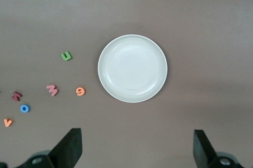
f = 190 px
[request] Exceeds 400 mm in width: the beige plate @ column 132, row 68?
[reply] no
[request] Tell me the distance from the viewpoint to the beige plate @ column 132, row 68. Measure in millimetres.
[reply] approx. 564 mm
